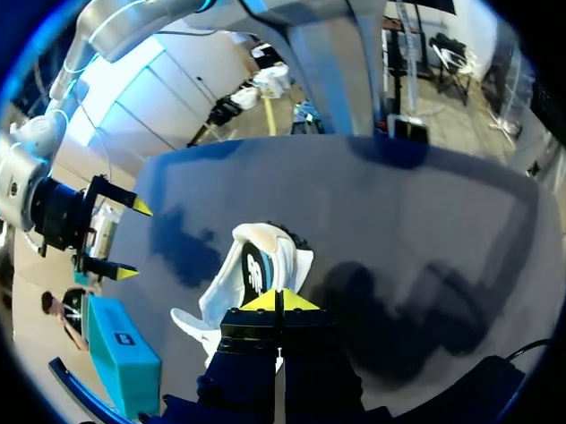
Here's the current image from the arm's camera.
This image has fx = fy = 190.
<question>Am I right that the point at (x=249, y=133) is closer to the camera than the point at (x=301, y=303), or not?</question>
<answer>no</answer>
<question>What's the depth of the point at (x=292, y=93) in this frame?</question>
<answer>1.85m</answer>
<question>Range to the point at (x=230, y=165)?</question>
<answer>0.45m</answer>
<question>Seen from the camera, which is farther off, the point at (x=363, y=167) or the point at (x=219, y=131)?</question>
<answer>the point at (x=219, y=131)</answer>
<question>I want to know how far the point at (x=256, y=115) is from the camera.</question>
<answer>1.90m</answer>
